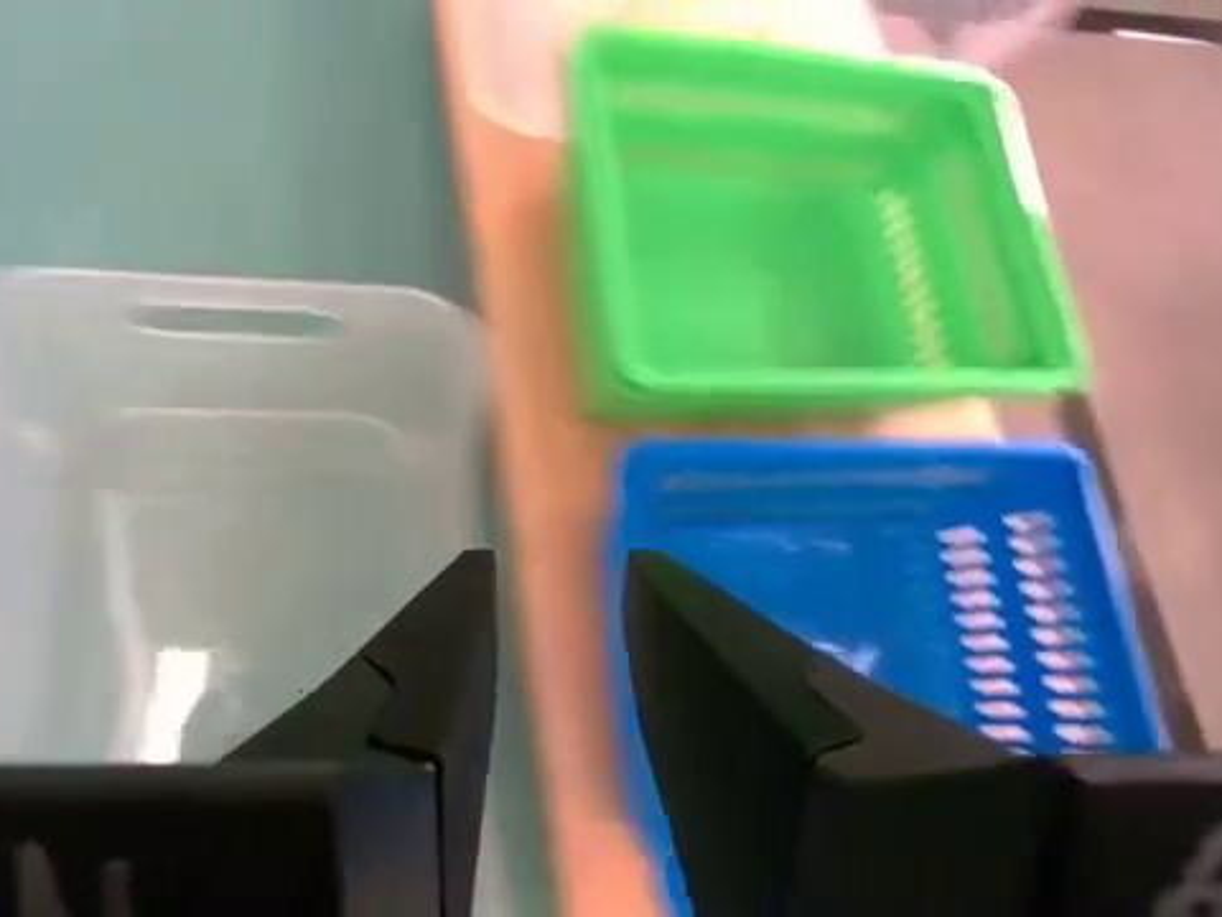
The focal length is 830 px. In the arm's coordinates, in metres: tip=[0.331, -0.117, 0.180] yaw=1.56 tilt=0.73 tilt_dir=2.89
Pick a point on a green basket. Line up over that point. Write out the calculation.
Green basket: pixel (821, 266)
Where the gripper would land: (417, 693)
Error right in the picture ≈ 0.141 m
Error up in the picture ≈ 0.157 m
Picture right, in the arm's axes = (cos(yaw), sin(yaw)) = (cos(1.56), sin(1.56)) = (0.011, 1.000)
Picture up, in the arm's axes = (-sin(yaw), cos(yaw)) = (-1.000, 0.011)
Move = error right * picture right + error up * picture up = 0.141 * (0.011, 1.000) + 0.157 * (-1.000, 0.011) = (-0.155, 0.143) m
New position = tip + move = (0.331, -0.117) + (-0.155, 0.143) = (0.176, 0.026) m
Distance to move = sqrt((-0.155)^2 + 0.143^2) = 0.211 m
Lined up already (within 0.02 m)? 0.211 >= 0.02, so no
